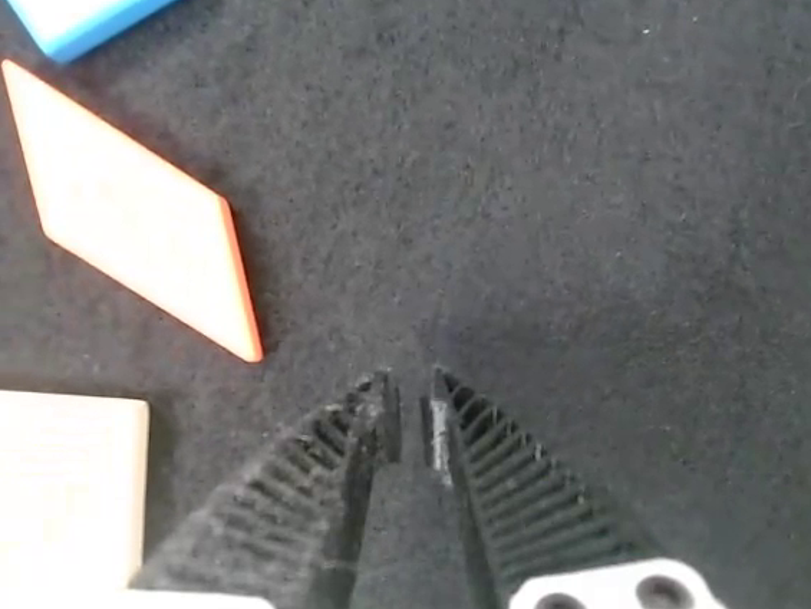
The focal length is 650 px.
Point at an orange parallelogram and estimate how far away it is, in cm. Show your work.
Position in the image: (134, 211)
Edge pixels: (96, 266), (164, 161)
Apparent size = √((164 - 96)² + (266 - 161)²) = 125 px
Real size ≈ 2.6 cm
Distance = focal length × real size / apparent size = 650 × 2.6 / 125 = 13.5 cm
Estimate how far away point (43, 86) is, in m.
0.13
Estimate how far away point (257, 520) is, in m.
0.09
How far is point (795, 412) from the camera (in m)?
0.16
